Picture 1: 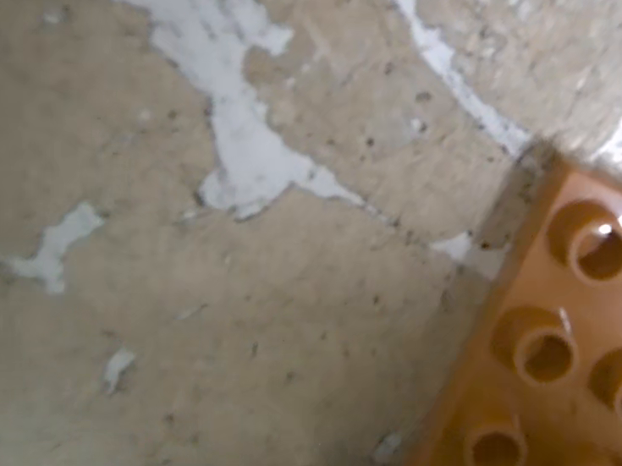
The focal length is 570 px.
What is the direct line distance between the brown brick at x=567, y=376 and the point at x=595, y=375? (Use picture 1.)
I'd say 0.6 cm.

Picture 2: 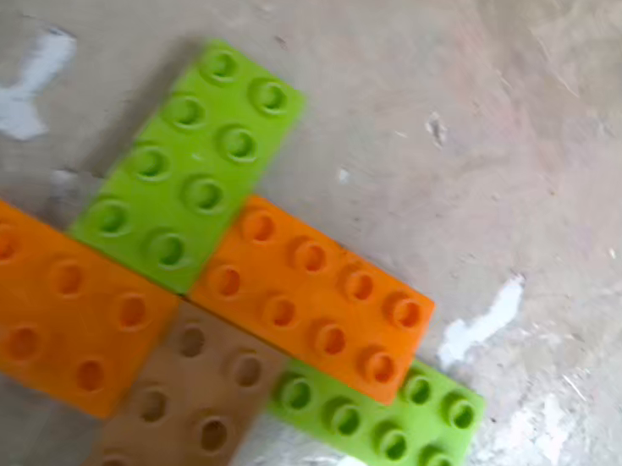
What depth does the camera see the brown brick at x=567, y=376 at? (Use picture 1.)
I'd say 7.7 cm.

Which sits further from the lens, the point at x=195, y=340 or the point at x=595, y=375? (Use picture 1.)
It would be the point at x=195, y=340.

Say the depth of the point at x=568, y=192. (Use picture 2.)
The camera is 20.6 cm from the point at x=568, y=192.

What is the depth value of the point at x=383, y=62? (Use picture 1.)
About 8.1 cm from the camera.

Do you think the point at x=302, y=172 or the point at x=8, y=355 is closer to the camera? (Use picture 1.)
It's the point at x=302, y=172.

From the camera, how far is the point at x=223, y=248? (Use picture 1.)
9.6 cm from the camera.

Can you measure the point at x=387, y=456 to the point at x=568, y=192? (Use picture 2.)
Somewhere around 11.1 cm.

